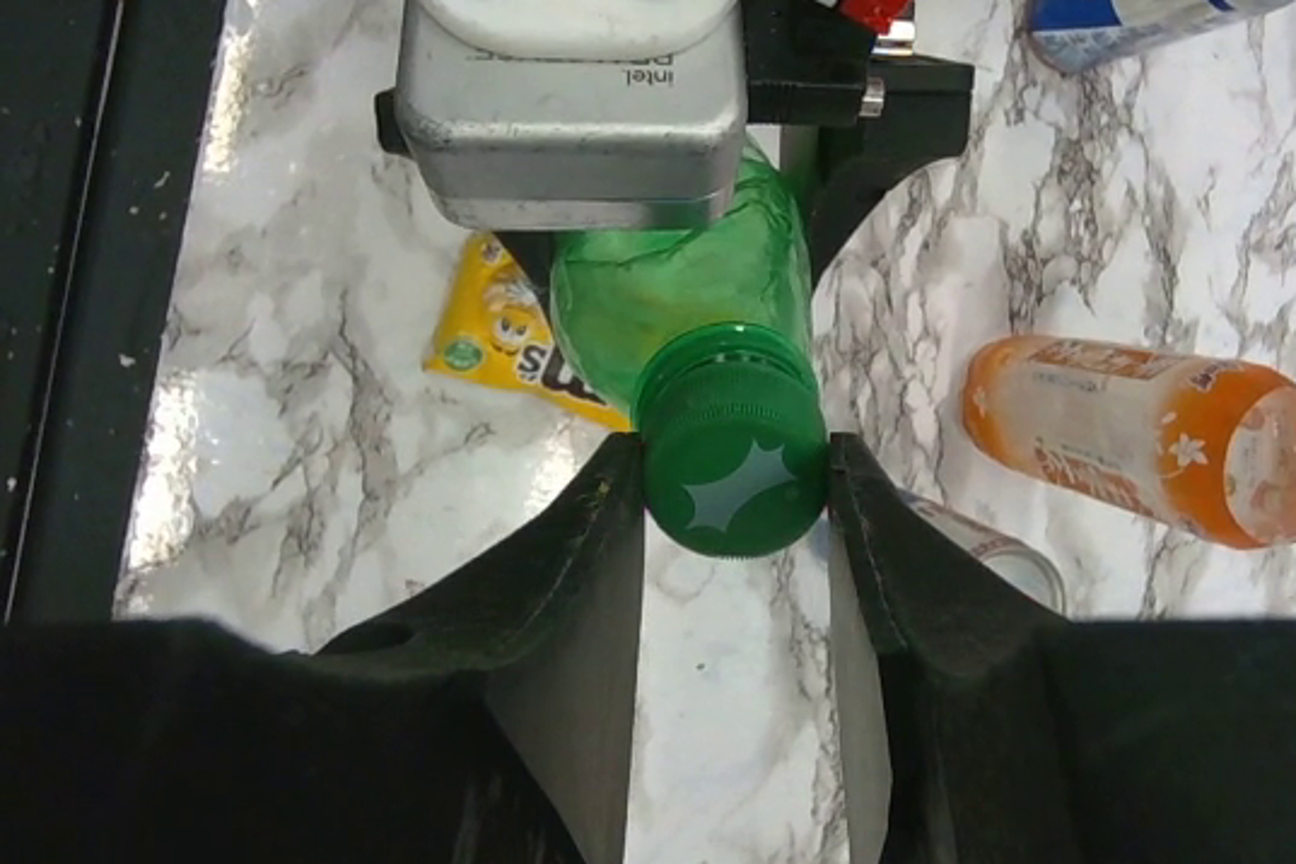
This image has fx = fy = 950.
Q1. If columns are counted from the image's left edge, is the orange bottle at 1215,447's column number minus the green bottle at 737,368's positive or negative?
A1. positive

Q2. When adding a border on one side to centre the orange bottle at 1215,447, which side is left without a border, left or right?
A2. left

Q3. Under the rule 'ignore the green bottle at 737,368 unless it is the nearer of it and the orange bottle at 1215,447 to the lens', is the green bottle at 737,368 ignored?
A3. no

